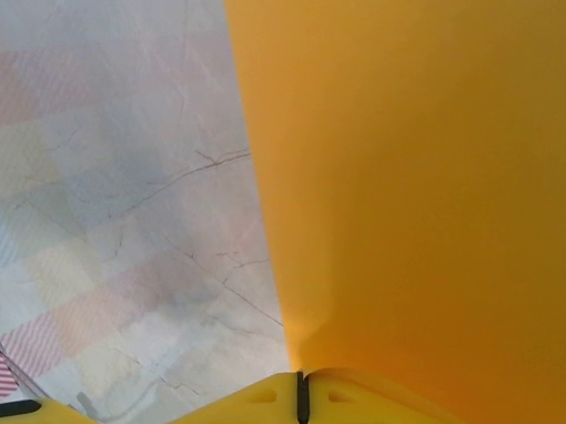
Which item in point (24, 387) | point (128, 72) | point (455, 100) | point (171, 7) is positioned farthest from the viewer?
point (24, 387)

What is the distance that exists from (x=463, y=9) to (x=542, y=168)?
0.025 metres

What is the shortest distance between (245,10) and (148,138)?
0.182ft

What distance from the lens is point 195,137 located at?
0.113m

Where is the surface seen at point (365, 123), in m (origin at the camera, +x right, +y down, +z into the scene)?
(0.015, -0.016, 0.078)

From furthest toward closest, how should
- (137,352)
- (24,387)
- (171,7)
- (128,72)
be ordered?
1. (24,387)
2. (137,352)
3. (128,72)
4. (171,7)

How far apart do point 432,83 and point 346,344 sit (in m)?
0.064

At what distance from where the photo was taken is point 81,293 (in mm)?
234

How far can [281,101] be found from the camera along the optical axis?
0.293ft

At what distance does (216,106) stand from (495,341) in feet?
0.252

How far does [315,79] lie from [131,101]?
67 millimetres

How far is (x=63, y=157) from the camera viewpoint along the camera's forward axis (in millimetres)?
176

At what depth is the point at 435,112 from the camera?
0.069 metres

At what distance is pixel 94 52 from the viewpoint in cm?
13.0

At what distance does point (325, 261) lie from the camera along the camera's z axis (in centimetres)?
9.9

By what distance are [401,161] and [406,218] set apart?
0.036ft

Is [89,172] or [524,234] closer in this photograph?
[524,234]

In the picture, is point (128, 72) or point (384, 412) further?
point (128, 72)

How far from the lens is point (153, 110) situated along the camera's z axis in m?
0.121

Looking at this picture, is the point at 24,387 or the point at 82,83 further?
the point at 24,387

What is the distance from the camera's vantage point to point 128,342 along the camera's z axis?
216mm

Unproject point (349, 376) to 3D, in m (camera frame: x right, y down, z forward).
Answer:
(0.015, 0.038, 0.098)

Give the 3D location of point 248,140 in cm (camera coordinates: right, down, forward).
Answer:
(-0.8, -1.6, 10.0)
